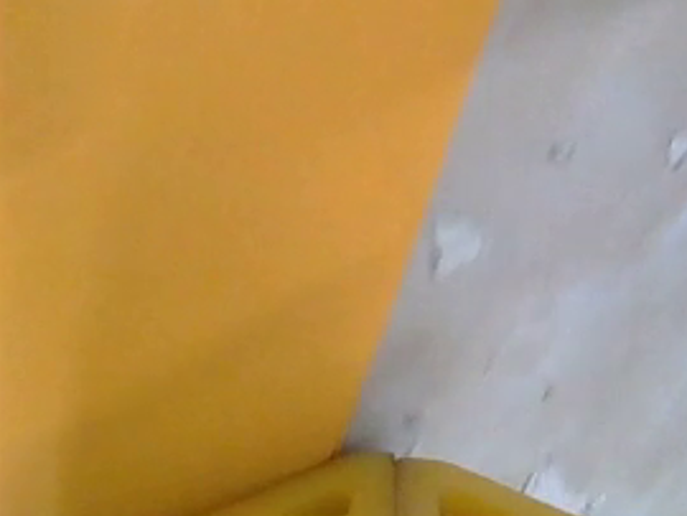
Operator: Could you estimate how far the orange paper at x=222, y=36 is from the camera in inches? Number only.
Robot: 2.8
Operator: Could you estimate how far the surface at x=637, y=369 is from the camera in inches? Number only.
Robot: 5.0
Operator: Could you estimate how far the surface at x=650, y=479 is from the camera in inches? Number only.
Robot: 5.4
